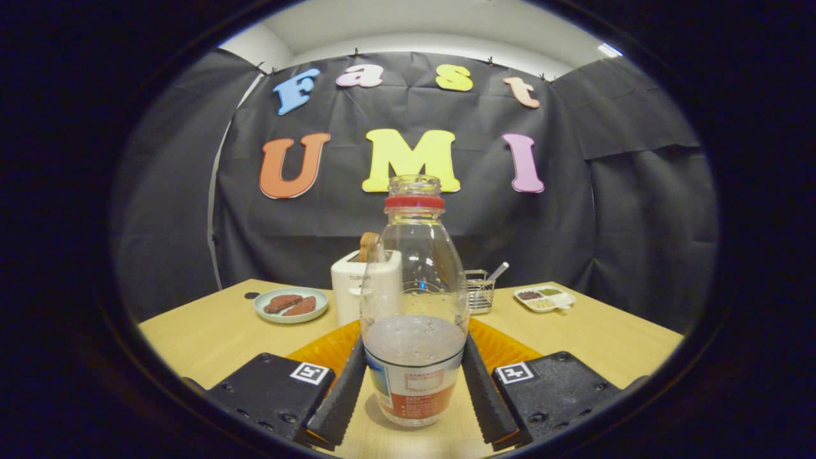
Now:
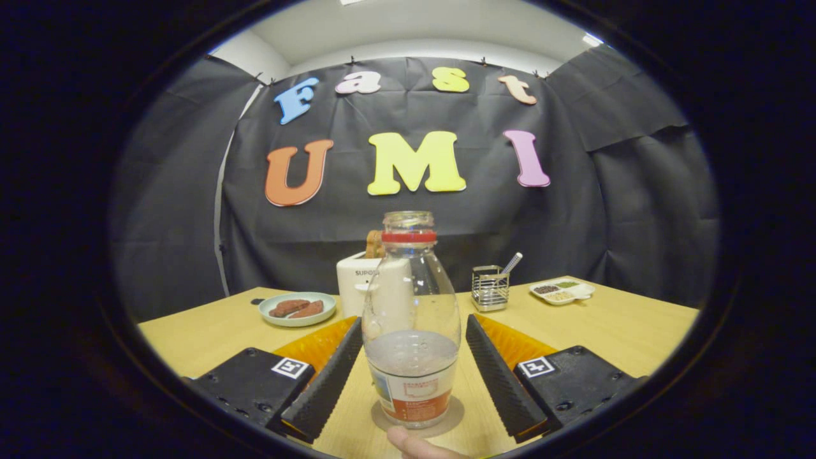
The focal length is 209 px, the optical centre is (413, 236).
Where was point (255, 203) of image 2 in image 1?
[249, 195]
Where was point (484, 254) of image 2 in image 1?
[473, 257]
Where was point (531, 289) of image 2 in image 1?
[516, 294]
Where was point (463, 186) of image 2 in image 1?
[457, 187]
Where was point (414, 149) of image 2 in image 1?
[411, 147]
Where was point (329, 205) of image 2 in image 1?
[323, 199]
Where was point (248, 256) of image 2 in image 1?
[241, 248]
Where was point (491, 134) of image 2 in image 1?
[489, 136]
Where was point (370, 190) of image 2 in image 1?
[364, 186]
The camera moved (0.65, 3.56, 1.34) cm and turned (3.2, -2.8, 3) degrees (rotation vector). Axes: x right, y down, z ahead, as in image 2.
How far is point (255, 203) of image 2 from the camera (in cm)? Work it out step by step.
In image 1: (249, 195)
Lens distortion: too large to triangulate
Depth by eye ≈ 69.1 cm
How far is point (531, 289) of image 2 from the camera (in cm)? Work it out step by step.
In image 1: (516, 294)
Lens distortion: too large to triangulate
Depth by eye ≈ 49.0 cm
